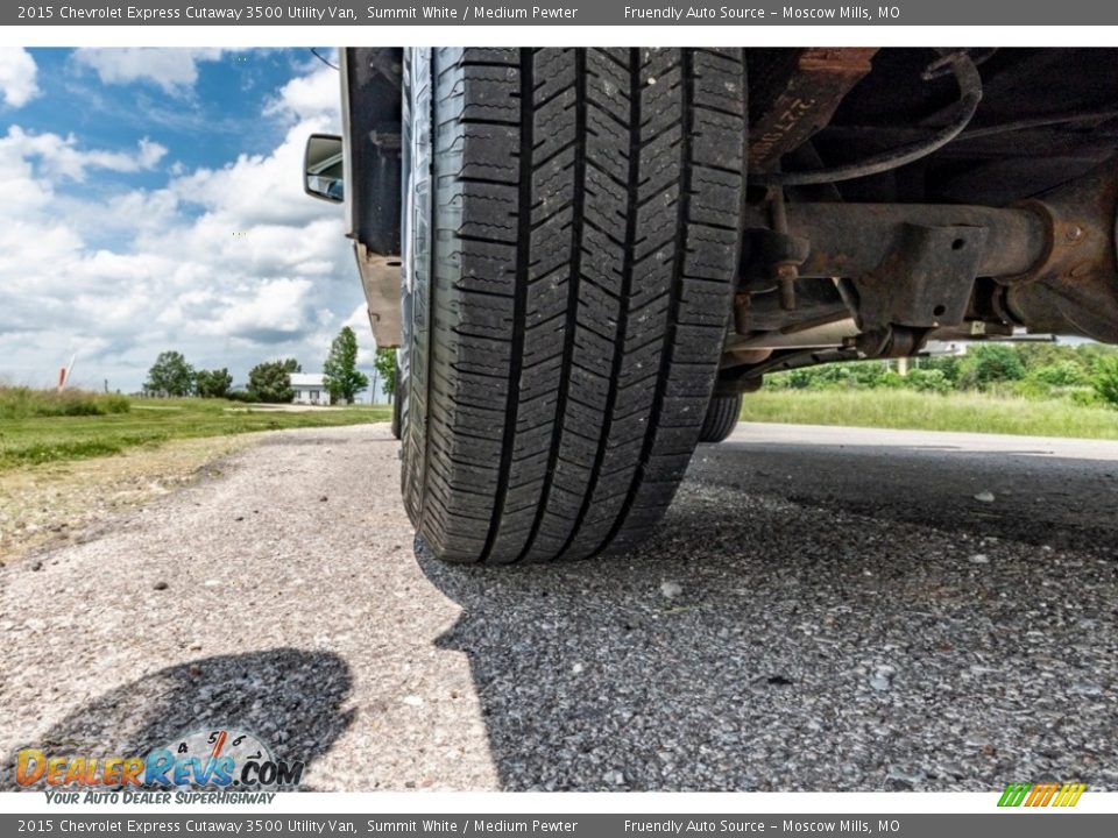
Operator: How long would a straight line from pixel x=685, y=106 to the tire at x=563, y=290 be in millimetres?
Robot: 168 millimeters
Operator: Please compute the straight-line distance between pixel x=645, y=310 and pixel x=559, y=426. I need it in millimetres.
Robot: 125 millimeters
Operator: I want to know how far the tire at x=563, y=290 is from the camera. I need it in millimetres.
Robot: 686 millimeters
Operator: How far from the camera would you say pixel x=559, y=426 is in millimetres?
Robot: 748 millimeters
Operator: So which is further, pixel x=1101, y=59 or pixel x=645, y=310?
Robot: Pixel x=1101, y=59
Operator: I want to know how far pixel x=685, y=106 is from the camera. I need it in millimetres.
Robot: 667 millimeters
